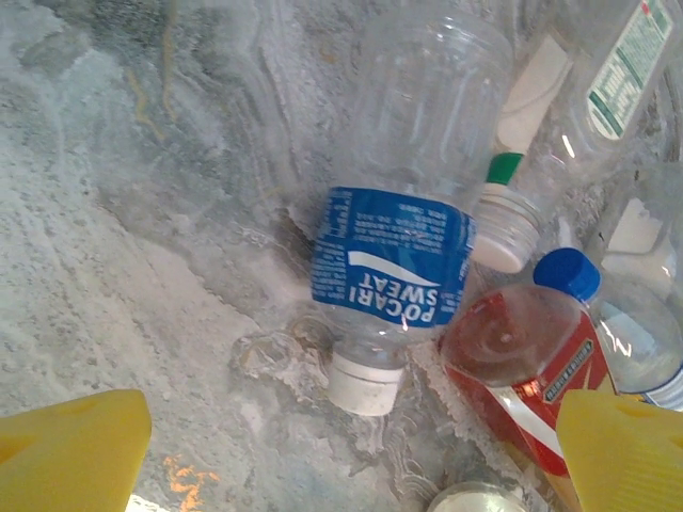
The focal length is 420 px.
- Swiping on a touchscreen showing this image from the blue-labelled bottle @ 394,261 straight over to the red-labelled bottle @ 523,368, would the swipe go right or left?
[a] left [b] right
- [b]
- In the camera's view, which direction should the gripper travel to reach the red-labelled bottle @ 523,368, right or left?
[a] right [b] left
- [a]
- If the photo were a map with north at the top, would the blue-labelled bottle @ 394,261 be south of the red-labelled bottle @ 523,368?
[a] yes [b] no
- [b]
